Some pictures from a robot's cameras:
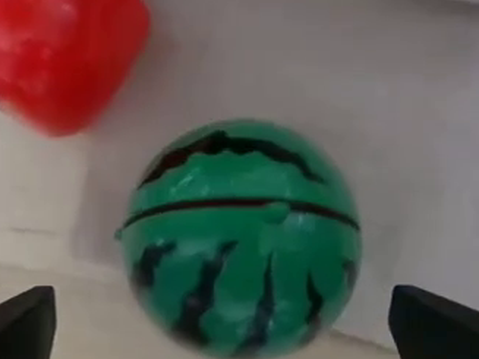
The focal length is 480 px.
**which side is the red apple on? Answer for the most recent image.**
left

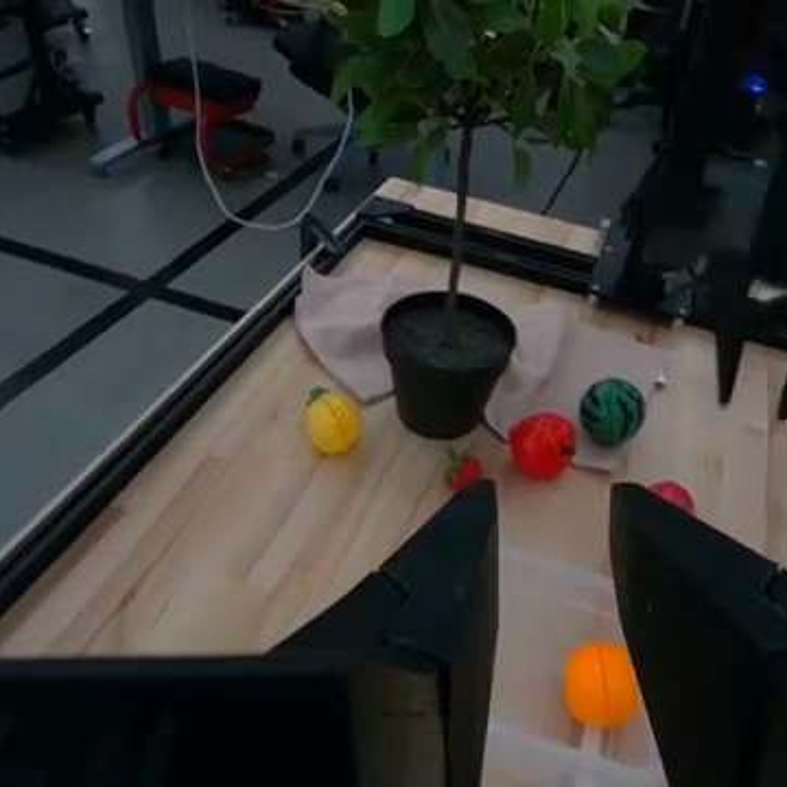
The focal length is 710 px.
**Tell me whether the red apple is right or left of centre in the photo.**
right

